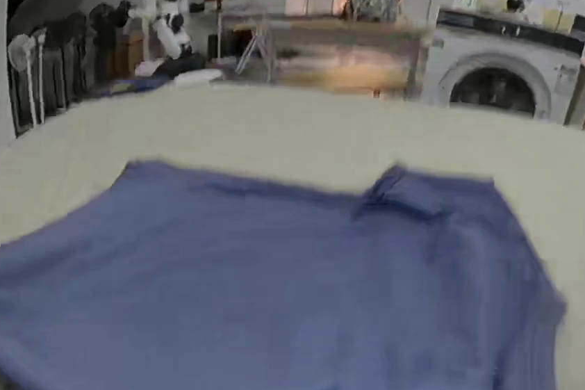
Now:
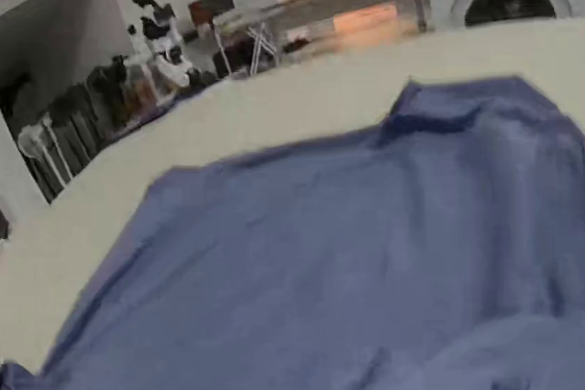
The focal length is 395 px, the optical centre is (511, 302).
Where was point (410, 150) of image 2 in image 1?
[383, 226]
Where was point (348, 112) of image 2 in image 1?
[332, 169]
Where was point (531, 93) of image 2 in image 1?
[500, 203]
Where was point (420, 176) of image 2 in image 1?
[388, 252]
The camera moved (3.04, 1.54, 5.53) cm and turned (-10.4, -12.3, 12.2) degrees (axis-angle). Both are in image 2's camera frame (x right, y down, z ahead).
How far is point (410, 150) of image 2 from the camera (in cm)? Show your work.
In image 1: (383, 226)
Lens distortion: too large to triangulate
Estimated depth ≈ 38.9 cm
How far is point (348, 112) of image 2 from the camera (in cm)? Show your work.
In image 1: (332, 169)
Lens distortion: too large to triangulate
Estimated depth ≈ 50.3 cm
